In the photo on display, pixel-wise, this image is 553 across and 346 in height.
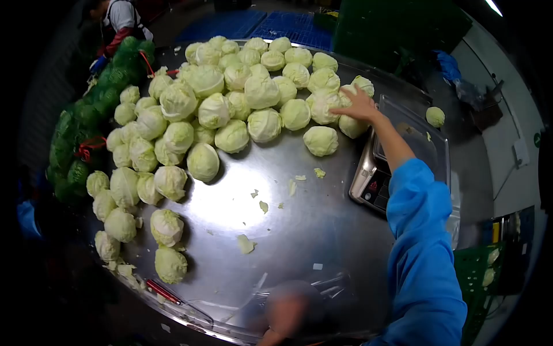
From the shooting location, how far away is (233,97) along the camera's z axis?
0.466 m

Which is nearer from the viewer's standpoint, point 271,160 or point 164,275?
point 164,275

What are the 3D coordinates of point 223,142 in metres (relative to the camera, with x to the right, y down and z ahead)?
(-0.155, -0.070, 0.434)

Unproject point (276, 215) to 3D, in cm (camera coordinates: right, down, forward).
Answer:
(-2.1, 12.1, 46.5)

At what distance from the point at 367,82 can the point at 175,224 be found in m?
0.758

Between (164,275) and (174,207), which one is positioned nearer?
(164,275)

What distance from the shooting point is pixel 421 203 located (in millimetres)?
194

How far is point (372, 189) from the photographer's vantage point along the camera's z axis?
44.1 centimetres

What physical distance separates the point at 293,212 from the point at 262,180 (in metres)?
0.122

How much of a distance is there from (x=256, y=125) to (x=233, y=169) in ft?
0.467

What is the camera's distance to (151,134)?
37.3 cm

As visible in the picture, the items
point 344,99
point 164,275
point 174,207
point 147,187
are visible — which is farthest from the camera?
point 344,99

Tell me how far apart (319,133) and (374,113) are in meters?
0.157

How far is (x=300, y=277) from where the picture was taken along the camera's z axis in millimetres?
408

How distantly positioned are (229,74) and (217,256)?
1.642ft

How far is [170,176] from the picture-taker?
15.57 inches

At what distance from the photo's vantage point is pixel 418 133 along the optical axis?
1.483 feet

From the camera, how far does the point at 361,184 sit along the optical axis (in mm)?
445

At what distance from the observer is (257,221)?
454 millimetres

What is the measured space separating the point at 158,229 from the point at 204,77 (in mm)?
406

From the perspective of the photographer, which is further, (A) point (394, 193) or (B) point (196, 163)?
(B) point (196, 163)

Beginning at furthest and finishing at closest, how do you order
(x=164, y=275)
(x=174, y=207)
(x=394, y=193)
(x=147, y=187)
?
(x=174, y=207)
(x=147, y=187)
(x=164, y=275)
(x=394, y=193)

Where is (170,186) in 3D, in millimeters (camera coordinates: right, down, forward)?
(-298, 45, 395)
